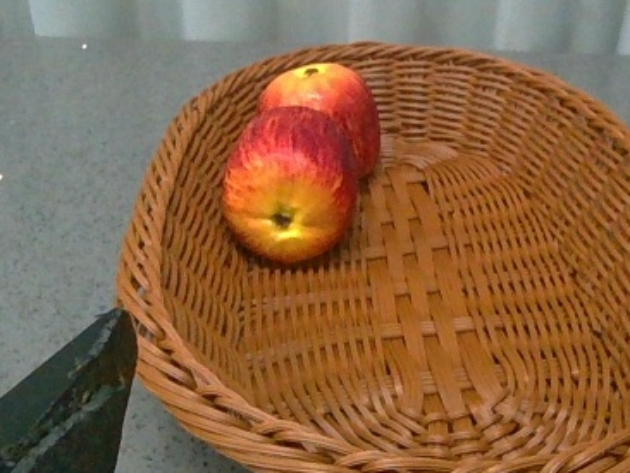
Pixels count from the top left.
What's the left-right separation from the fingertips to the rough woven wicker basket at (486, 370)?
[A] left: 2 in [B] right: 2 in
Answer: [B] right: 2 in
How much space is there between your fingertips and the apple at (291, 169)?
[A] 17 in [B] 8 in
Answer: [B] 8 in
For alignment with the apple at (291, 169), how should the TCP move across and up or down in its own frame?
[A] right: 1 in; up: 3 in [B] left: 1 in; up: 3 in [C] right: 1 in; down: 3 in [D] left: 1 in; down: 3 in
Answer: [D] left: 1 in; down: 3 in
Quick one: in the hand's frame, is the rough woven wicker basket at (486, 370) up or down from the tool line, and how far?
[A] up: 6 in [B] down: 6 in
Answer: [B] down: 6 in
